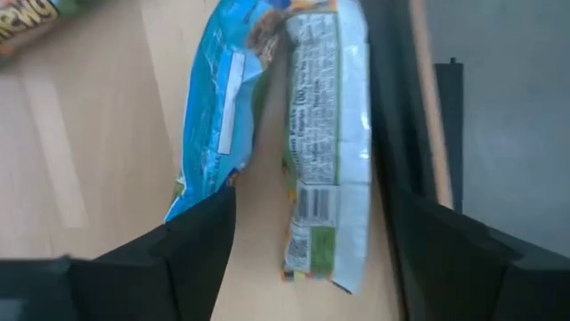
Need the closer of the spot at (56, 222) and the white-backed bar at (325, 142) to the camera. Tell me briefly.
Answer:
Should be the white-backed bar at (325, 142).
Need the closer of the spot at (147, 37) and the blue bar at (218, 98) to the camera. Tell me briefly.
Answer:
Should be the blue bar at (218, 98).
From the spot at (317, 101), how far is the blue bar at (218, 98)? Roughly is fine. Tell me briefly.
Answer:
About 41 mm, straight-line.
The spot at (265, 135) or the spot at (317, 101), which one's closer? Answer in a sentence.
Answer:
The spot at (317, 101) is closer to the camera.
What's the depth of the spot at (292, 156) in this frame? Roughly is fine. Tell me briefly.
Answer:
Roughly 123 mm.
